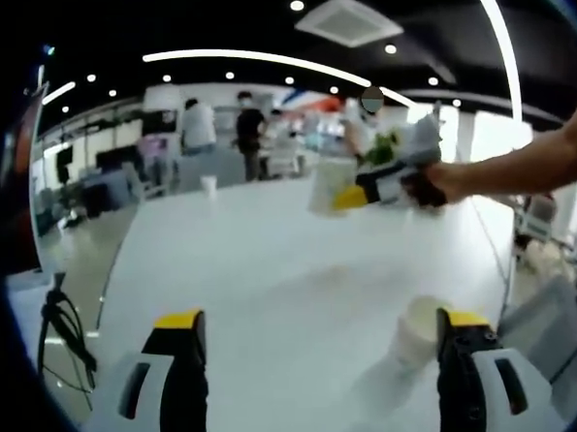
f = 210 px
Q1. Distance from camera: which is greater, the cup seen at (329, 185) or the surface at (437, 69)?
A1. the surface at (437, 69)

Q2. If I drew a straight line from the cup seen at (329, 185) to the surface at (326, 46), how long would it be (metres)?
A2. about 4.11 m

Q3. What's the range from the camera to the surface at (326, 46) (metres)?
A3. about 2.88 m

Q4. How far away does the surface at (236, 179) sit from the point where this was shot (metres)?
A4. about 1.34 m

Q5. More than 2 m between the camera and the surface at (339, 54)? (yes/no)
A5. yes

